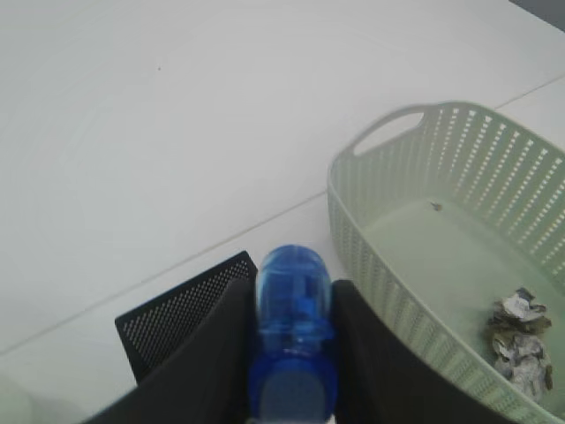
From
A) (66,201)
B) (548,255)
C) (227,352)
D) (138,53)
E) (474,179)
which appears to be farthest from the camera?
(138,53)

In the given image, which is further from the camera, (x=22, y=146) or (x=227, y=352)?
(x=22, y=146)

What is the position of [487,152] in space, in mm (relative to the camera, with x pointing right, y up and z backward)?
(158, 35, -338)

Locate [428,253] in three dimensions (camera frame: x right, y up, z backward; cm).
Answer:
(11.6, -4.4, -34.9)

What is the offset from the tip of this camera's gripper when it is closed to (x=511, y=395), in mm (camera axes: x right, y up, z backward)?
(104, -60, -83)

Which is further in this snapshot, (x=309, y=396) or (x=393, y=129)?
(x=393, y=129)

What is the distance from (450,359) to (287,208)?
18.8cm

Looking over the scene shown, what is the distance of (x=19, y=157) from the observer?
0.424 metres

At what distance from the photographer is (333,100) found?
1.560 ft

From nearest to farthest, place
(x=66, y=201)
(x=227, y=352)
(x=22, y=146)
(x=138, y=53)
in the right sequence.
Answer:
(x=227, y=352)
(x=66, y=201)
(x=22, y=146)
(x=138, y=53)

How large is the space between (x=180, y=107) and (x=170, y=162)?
0.271 ft

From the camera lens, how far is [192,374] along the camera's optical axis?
0.245 feet

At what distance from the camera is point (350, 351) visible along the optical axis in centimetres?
9.0

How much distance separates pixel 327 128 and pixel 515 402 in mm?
301

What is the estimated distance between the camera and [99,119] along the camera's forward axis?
0.458 meters

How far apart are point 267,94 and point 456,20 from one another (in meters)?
0.285

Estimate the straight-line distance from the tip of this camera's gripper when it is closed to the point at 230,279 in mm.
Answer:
114

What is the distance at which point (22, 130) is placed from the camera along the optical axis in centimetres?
44.8

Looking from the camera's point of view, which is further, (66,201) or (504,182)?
(66,201)

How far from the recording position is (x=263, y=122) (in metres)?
0.454

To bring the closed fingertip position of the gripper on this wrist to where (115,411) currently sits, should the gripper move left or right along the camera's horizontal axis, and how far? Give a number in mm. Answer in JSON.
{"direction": "left", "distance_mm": 27}

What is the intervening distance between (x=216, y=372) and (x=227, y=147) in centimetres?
36.6

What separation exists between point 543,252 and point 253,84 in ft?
1.080

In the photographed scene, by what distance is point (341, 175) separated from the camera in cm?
30.8

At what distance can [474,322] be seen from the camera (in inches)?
12.23

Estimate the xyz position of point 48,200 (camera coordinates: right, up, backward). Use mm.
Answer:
(-210, -2, -391)

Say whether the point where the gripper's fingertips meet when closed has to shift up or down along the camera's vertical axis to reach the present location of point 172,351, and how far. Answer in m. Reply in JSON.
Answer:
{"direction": "down", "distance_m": 0.046}
